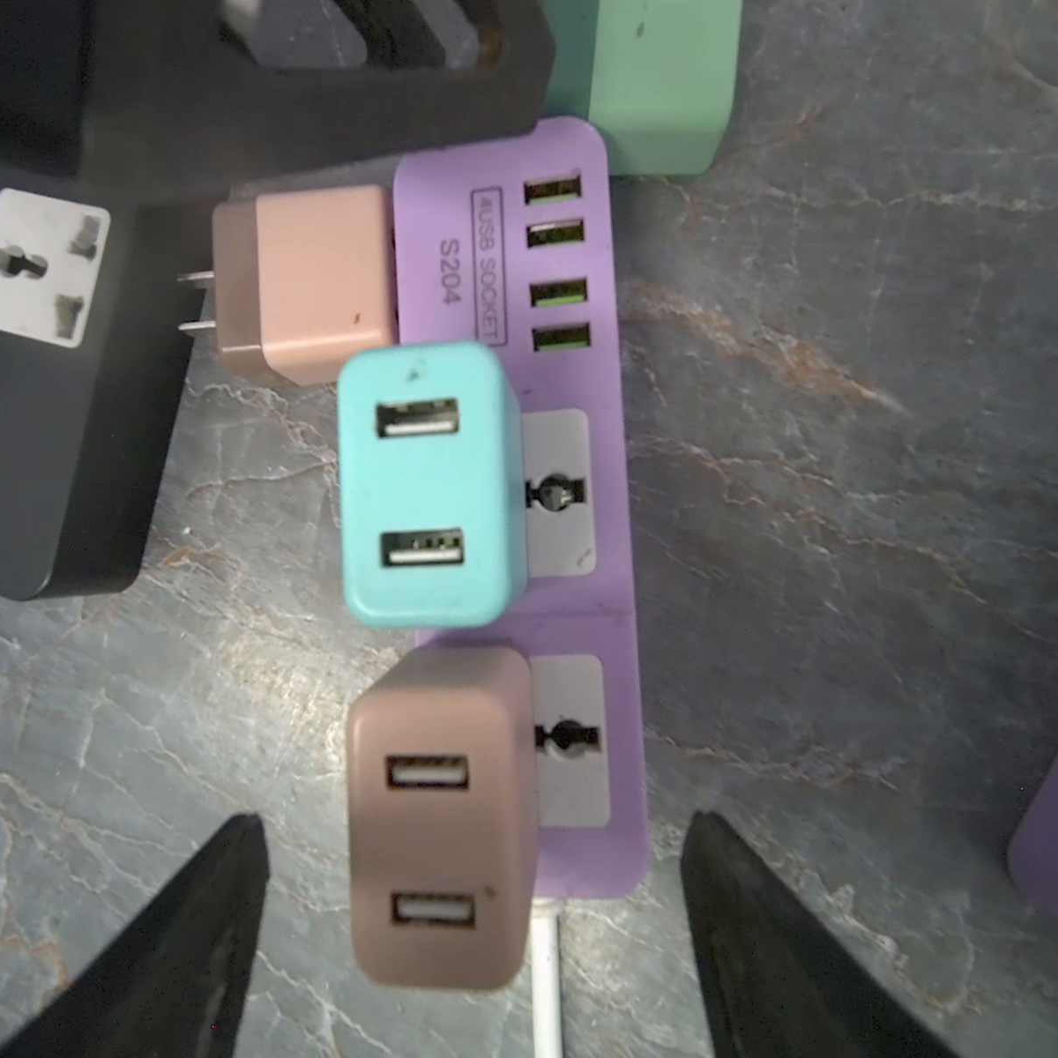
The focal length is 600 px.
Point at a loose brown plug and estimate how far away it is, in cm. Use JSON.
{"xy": [311, 284], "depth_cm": 14.3}
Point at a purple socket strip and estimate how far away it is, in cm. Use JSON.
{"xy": [445, 275], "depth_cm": 13.6}
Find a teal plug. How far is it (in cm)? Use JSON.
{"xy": [423, 487], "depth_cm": 8.9}
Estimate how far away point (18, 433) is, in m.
0.15
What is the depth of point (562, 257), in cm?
13.2
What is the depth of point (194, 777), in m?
0.17
